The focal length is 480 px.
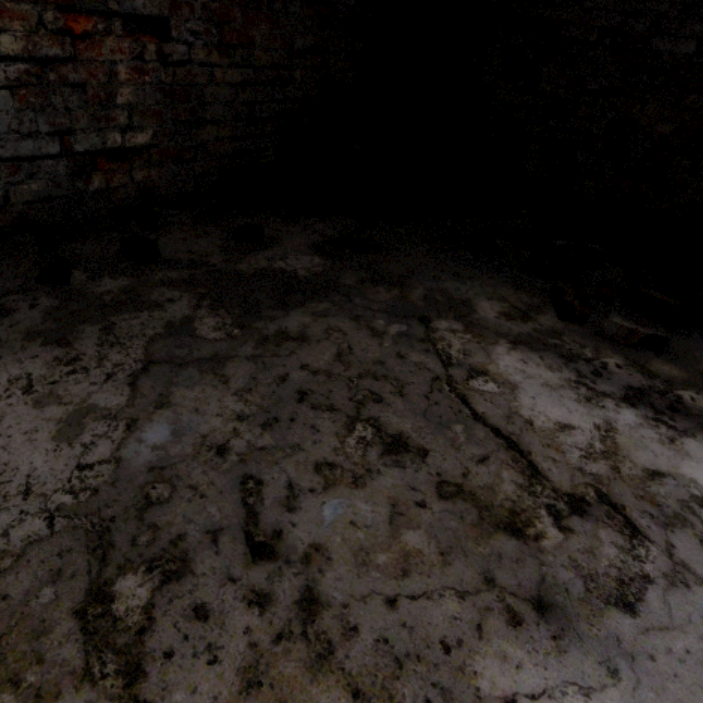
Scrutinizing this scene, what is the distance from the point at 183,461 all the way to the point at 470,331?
4.32 feet

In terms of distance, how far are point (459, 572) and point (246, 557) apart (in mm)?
502

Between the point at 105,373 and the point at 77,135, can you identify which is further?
the point at 77,135

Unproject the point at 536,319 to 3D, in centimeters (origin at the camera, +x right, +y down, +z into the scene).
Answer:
(86, -14, 226)

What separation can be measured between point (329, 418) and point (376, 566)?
51 cm

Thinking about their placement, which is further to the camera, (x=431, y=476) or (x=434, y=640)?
(x=431, y=476)

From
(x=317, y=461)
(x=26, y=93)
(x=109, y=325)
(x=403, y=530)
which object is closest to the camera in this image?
(x=403, y=530)

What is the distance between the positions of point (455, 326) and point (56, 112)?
2.09 meters

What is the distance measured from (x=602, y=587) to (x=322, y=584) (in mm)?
671

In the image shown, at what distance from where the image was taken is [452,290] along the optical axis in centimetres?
239

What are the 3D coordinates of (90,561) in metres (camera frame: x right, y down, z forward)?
(-0.57, 0.46, 1.01)

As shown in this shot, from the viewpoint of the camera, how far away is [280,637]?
93cm

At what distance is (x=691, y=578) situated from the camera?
1185mm

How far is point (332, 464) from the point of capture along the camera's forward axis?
1.34 meters

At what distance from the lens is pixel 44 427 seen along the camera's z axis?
1.31 meters

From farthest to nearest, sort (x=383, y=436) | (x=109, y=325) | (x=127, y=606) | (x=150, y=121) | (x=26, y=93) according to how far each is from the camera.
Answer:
(x=150, y=121)
(x=26, y=93)
(x=109, y=325)
(x=383, y=436)
(x=127, y=606)

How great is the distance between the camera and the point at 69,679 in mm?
821

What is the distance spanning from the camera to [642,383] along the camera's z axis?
191 cm

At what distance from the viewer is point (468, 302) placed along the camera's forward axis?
231 cm

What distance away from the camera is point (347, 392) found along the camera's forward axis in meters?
1.62

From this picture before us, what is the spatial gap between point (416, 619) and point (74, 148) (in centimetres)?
257

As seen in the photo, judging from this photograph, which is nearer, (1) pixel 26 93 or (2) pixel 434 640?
(2) pixel 434 640

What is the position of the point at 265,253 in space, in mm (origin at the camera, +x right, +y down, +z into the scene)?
(-443, -495, 2473)
